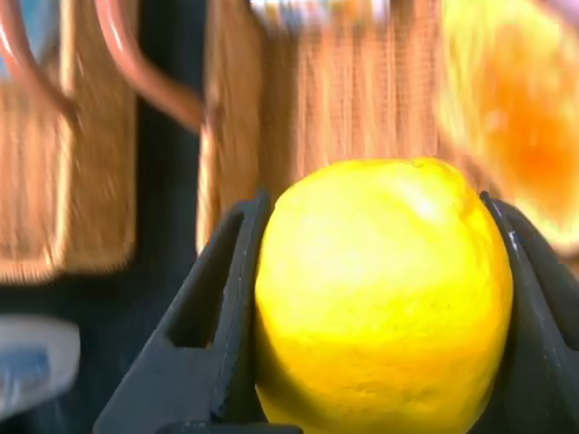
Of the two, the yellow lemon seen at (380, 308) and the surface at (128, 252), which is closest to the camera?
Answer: The nearer one is the yellow lemon seen at (380, 308).
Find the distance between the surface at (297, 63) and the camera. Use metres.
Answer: The camera is 0.290 metres from the surface at (297, 63).
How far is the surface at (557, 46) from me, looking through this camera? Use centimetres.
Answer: That's 19.3 centimetres.
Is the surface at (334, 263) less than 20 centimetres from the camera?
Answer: yes
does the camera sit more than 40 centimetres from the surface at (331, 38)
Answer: no
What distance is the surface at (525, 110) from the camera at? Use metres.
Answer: Close to 0.204 metres.
